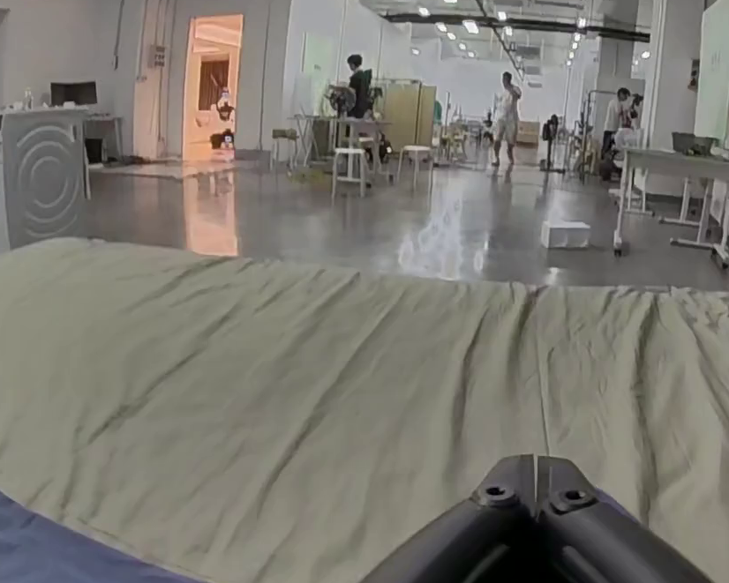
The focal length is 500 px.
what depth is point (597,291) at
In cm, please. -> 90.4 centimeters.
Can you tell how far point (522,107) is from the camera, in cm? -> 667.6 centimeters.
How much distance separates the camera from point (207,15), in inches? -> 276.0 inches.
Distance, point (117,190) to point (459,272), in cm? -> 442.7 centimeters.
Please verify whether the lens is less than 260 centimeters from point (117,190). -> No.
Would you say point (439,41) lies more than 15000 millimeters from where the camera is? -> No.
